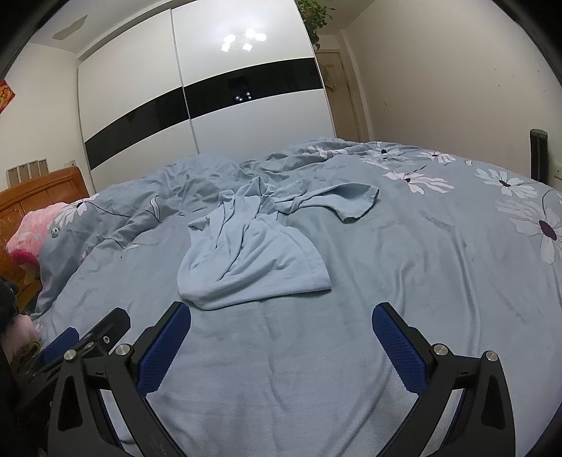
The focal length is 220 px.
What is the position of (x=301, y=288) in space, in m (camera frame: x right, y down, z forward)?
(0.019, 0.043, 0.197)

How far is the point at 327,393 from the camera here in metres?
0.12

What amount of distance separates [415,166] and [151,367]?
2.301 feet

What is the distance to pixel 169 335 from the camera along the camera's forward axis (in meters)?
0.08

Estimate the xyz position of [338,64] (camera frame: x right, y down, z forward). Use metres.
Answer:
(0.894, -2.717, 2.400)

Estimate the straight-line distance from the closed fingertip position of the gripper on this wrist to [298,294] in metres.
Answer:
0.07

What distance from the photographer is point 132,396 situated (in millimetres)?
39

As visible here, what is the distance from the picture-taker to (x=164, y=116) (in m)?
1.26

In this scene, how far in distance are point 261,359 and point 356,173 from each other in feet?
1.23

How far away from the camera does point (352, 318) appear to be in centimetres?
16.2

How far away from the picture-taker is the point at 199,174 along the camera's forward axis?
718 millimetres

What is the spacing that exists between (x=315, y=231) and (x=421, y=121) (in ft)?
7.50

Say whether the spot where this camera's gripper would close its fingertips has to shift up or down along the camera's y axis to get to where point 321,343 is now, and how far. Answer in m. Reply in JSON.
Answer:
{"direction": "down", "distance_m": 0.040}

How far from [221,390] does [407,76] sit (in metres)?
2.64

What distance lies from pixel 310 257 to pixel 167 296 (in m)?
0.20

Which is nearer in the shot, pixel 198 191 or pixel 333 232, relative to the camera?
pixel 333 232

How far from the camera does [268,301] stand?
0.661 feet

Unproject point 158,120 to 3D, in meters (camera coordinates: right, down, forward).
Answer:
(-0.930, -0.929, 1.262)

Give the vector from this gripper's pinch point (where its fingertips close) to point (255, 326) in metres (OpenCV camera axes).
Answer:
(-0.023, 0.038, 0.051)

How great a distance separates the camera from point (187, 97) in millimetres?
1233

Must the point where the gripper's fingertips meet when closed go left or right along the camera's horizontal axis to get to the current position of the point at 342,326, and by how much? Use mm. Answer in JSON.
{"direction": "right", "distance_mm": 48}

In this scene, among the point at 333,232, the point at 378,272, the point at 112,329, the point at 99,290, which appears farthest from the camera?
the point at 99,290

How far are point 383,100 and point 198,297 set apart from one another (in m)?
2.97

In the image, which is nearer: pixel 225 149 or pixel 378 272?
pixel 378 272

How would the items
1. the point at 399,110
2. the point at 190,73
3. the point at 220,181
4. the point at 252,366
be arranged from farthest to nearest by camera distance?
1. the point at 399,110
2. the point at 190,73
3. the point at 220,181
4. the point at 252,366

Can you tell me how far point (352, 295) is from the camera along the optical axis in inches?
7.12
